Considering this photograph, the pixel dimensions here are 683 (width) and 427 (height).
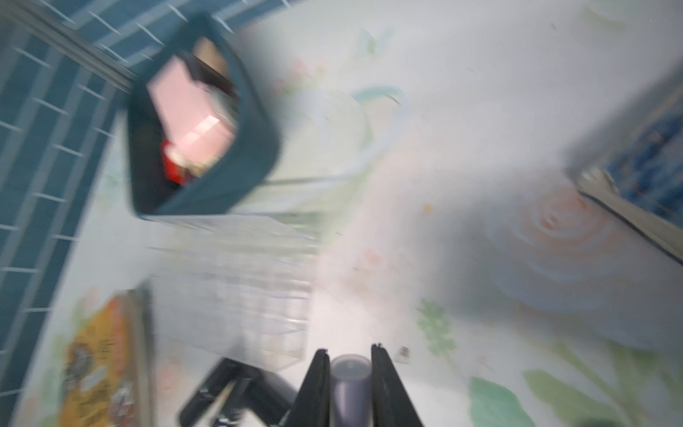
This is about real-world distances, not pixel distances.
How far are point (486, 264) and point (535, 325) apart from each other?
0.040 metres

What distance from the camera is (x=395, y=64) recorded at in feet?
0.758

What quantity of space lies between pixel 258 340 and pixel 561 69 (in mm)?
311

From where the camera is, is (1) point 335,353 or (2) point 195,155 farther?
(2) point 195,155

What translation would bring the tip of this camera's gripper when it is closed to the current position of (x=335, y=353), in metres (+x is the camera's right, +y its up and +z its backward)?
(-0.008, -0.043, -0.089)

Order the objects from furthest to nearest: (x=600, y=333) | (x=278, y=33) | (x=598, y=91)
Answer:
(x=278, y=33) > (x=598, y=91) > (x=600, y=333)

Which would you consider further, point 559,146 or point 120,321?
point 120,321

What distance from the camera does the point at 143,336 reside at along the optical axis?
271mm

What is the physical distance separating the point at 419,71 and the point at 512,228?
15.0cm

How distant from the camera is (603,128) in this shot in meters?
0.156

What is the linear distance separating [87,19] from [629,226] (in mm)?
771

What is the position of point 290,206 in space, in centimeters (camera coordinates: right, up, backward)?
(-5.3, 1.3, -23.5)

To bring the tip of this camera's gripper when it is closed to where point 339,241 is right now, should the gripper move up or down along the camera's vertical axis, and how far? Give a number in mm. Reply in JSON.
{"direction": "up", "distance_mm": 35}

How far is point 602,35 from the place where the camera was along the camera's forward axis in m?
0.170

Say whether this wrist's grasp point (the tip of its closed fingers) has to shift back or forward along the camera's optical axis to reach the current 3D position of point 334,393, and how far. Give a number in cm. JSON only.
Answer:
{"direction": "back", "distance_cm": 2.2}

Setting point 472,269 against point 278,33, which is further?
point 278,33

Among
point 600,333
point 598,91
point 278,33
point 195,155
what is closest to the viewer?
point 600,333

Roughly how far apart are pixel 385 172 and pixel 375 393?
16.0 cm

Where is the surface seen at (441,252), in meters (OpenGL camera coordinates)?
(0.070, -0.021, -0.174)

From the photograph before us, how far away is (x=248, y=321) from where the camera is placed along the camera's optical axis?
0.220 m

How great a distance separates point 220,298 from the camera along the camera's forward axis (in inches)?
9.43

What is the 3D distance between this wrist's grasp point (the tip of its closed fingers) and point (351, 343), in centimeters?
9.4

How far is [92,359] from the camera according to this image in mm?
270

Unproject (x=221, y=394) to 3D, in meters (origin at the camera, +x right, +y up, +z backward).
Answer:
(-0.105, -0.136, -0.202)

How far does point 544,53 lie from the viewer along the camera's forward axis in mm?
182

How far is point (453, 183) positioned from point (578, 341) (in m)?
0.113

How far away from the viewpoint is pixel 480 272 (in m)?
0.162
